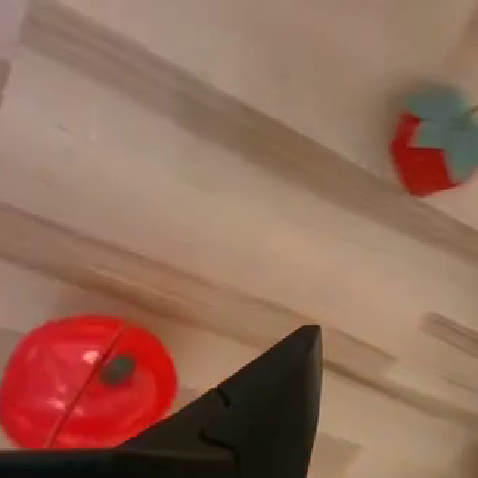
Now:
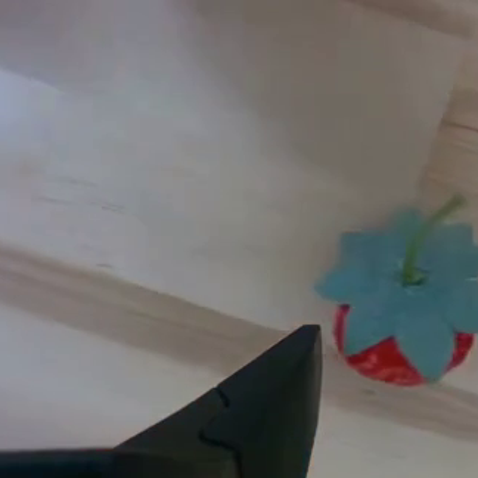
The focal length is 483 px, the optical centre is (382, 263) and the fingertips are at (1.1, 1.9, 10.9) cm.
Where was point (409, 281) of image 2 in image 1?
[459, 127]
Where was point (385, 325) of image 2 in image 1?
[439, 141]
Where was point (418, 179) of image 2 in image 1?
[447, 58]
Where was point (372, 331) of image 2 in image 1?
[430, 140]
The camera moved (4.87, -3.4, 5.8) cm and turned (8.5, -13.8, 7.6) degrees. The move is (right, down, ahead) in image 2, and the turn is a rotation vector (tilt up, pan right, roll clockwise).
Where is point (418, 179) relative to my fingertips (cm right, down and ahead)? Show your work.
Match in image 1: (447, 58)
Lens distortion: small
Corrected for the turn = (447, 58) rotated by (-8.5, 13.8, -7.6) degrees = (541, 115)
Parallax in x = 541 - 418 = 123 px
Pixels from centre = 541 - 382 = 159 px
Depth = (focal length * move right - pixels from centre * move ahead) / parallax = (483 * 4.87 - 159 * 5.8) / 123 = (2352.21 - 922.2) / 123 = 1430.01 / 123 = 11.6 cm
Right of the camera = (x - centre x) * depth / focal length = (418 - 382) * 11.6 / 483 = 0.9 cm
Down from the camera = (y - centre y) * depth / focal length = (179 - 263) * 11.6 / 483 = -2.0 cm
Offset = (right, down, depth) - fingertips = (0.9, -2.0, 11.6) - (1.1, 1.9, 10.9) = (-0.2, -3.9, 0.7) cm
Between the fingers? no
